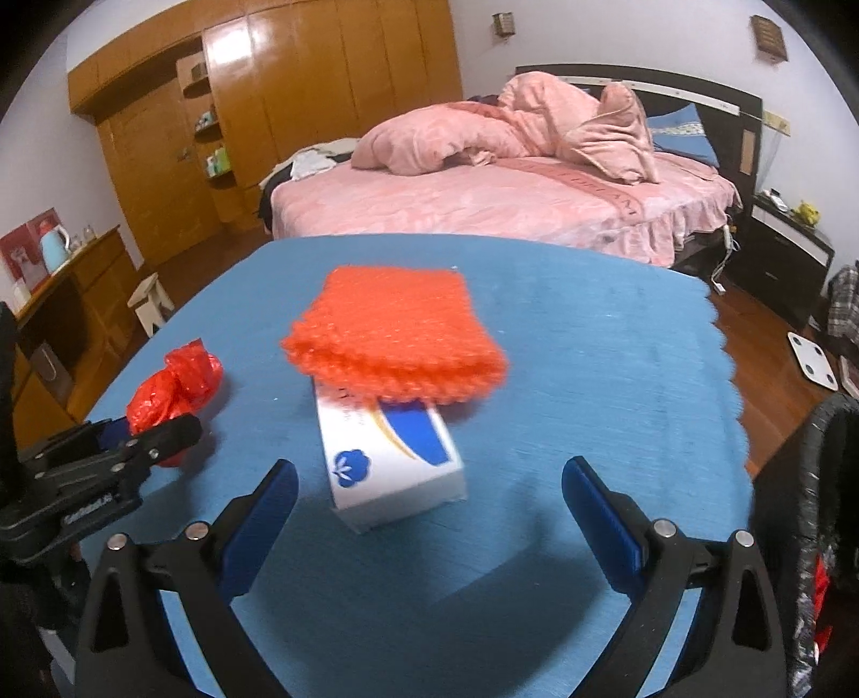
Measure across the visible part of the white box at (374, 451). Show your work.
Actual span ≈ 5.5 cm
Opposite edges: (325, 460), (451, 437)
Apparent span = √((451 − 325)² + (460 − 437)²) = 128 px
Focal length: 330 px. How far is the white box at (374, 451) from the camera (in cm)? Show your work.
Distance = focal length × actual span / apparent span = 330 × 5.5 / 128 = 14.2 cm
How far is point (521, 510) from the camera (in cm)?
13.6
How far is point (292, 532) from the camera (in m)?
0.138
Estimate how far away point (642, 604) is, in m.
0.040
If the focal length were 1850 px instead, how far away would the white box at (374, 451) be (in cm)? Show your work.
Distance = focal length × actual span / apparent span = 1850 × 5.5 / 128 = 79.5 cm
